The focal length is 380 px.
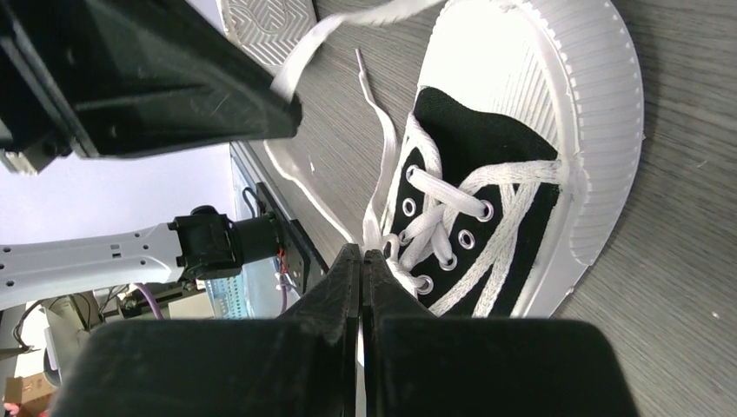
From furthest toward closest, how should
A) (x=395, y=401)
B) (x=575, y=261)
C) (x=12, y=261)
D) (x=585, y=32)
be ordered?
(x=12, y=261)
(x=575, y=261)
(x=585, y=32)
(x=395, y=401)

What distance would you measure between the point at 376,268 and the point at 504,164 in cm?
6.1

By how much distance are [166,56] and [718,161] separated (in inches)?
7.37

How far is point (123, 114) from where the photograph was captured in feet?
0.490

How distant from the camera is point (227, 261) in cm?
49.1

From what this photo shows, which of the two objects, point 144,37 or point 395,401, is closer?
point 395,401

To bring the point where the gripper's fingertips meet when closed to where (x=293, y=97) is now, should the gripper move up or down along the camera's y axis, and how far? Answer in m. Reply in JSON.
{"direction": "up", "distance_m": 0.064}

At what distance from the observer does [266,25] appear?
12.01 inches

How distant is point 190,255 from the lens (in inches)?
18.11

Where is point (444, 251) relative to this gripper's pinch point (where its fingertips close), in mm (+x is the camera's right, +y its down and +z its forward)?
(35, 1, 14)

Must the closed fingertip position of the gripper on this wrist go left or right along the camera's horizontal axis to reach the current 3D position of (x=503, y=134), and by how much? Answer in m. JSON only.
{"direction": "right", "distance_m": 0.052}

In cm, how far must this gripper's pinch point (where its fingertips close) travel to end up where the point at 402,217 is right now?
3.8

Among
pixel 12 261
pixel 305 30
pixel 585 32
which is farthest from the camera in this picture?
pixel 12 261

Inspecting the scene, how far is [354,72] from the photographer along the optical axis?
0.964 feet

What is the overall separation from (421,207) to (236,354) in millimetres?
143

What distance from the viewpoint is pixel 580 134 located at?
119 millimetres

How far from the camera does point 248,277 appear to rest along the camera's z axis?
864 millimetres

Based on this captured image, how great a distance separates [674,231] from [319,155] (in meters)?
0.310

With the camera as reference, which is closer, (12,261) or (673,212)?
(673,212)

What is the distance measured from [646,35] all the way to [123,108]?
193 mm

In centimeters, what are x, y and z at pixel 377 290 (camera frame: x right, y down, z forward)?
(0.2, 2.0, 9.5)

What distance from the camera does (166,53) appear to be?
0.437ft

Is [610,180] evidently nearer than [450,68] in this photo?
Yes

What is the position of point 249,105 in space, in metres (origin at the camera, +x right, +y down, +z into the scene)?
(-0.048, -0.042, 0.149)

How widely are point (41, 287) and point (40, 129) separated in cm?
32.6

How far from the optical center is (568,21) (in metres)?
0.116

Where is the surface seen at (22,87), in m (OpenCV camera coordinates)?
(-0.126, -0.044, 0.134)
